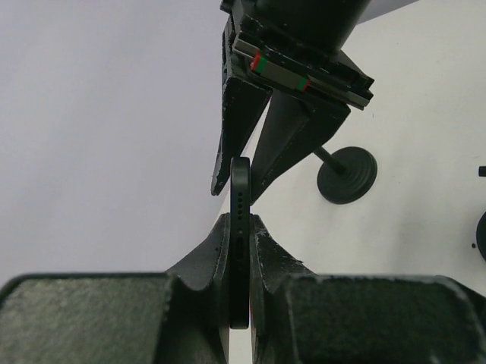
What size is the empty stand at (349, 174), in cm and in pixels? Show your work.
Actual size ~ 10.9 cm
Edge pixels: (317, 176), (377, 173)
Apparent size = sqrt((377 - 317)**2 + (176 - 173)**2) = 60 px
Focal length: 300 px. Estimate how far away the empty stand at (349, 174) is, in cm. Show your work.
Distance = focal length * actual size / apparent size = 300 * 10.9 / 60 = 54.5 cm
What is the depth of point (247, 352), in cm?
52.0
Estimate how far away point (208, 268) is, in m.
0.08
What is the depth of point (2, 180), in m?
0.51
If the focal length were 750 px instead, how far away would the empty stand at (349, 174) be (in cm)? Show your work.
Distance = focal length * actual size / apparent size = 750 * 10.9 / 60 = 136.2 cm
